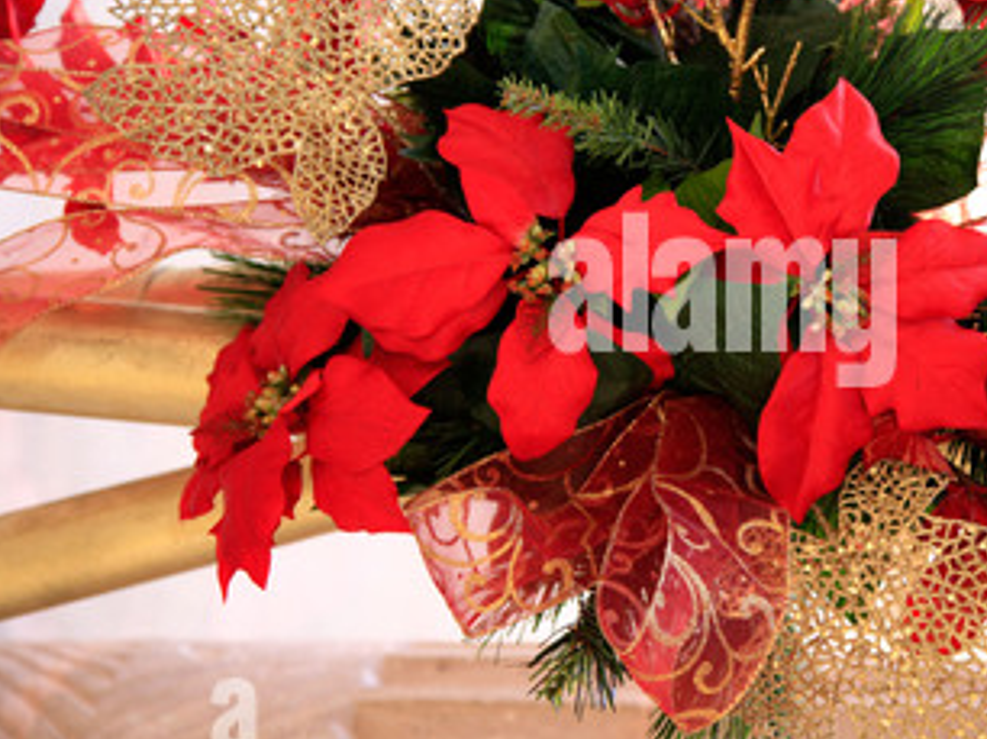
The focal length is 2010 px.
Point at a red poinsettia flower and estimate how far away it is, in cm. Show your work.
Location: (859, 298)
Edge pixels: (827, 98), (837, 485)
Size in the image = √((837 − 827)² + (485 − 98)²) = 387 px
Physical size ≈ 19.1 cm
Depth = focal length × physical size / size in the image = 2010 × 19.1 / 387 = 99.2 cm
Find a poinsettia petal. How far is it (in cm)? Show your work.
Location: (420, 282)
Edge pixels: (317, 292), (504, 275)
Size in the image = √((504 − 317)² + (292 − 275)²) = 188 px
Physical size ≈ 9.6 cm
Depth = focal length × physical size / size in the image = 2010 × 9.6 / 188 = 102.6 cm
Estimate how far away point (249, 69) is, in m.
1.041
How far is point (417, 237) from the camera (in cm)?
103.5
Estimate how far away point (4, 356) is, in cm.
120.4
